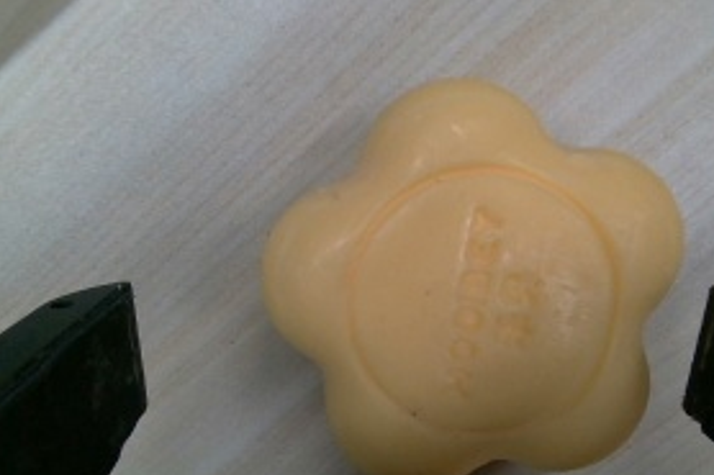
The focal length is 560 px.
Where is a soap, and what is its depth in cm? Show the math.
Pixel: (471, 270)
Edge pixels: (294, 206), (645, 394)
Size in pixels = sqrt((645 - 294)**2 + (394 - 206)**2) = 398 px
True size ~ 6.0 cm
Distance = focal length * true size / size in pixels = 560 * 6.0 / 398 = 8.4 cm
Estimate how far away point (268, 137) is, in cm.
11.1
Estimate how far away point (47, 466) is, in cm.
6.7
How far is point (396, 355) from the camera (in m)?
0.08
